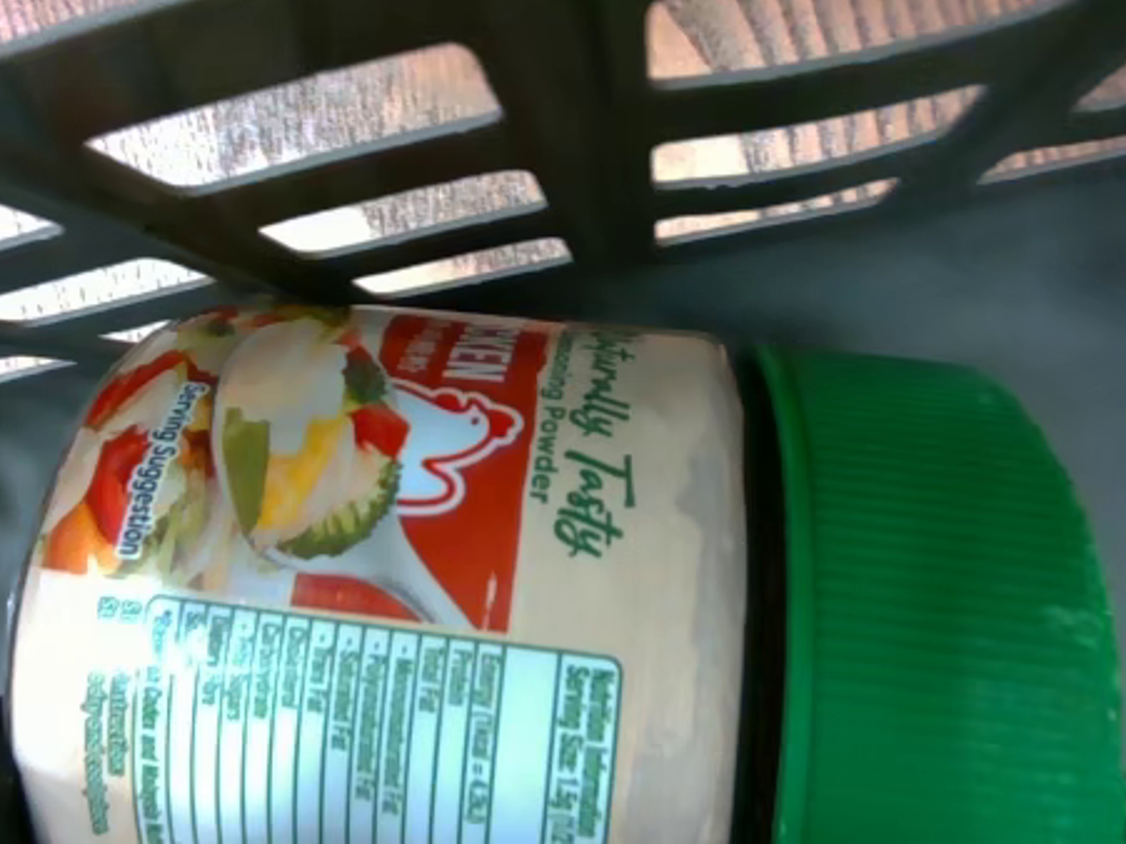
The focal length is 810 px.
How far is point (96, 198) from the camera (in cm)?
6.4
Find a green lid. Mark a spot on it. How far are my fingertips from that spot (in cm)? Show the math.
Where the fingertips would meet: at (490, 682), depth ≈ 9.5 cm
Green lid: at (949, 742), depth ≈ 6.0 cm
Ahead = object depth − fingertip depth = 6.0 − 9.5 = -3.5 cm
Right of the fingertips ≈ 3.5 cm
Down from the fingertips ≈ -0.8 cm
Distance = √(ahead² + right² + down²) = √((-3.5)² + 3.5² + (-0.8)²) = 5.0 cm
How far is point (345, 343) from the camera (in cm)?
7.7
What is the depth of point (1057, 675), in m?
0.061
